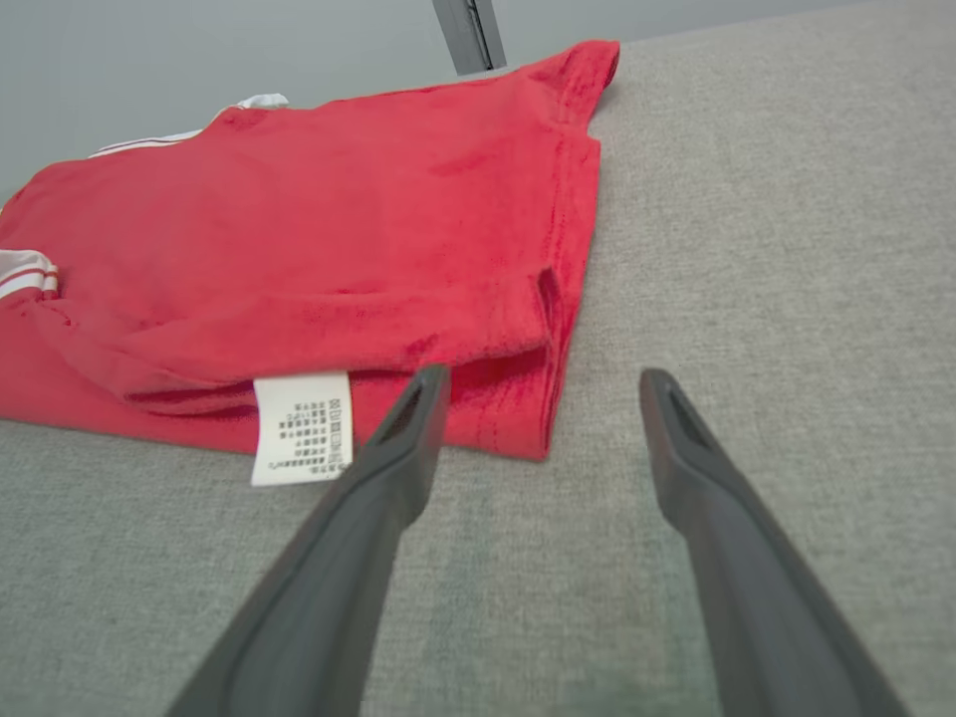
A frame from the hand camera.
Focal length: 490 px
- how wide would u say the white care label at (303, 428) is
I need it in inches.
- 1 in
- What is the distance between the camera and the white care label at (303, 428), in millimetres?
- 137 mm
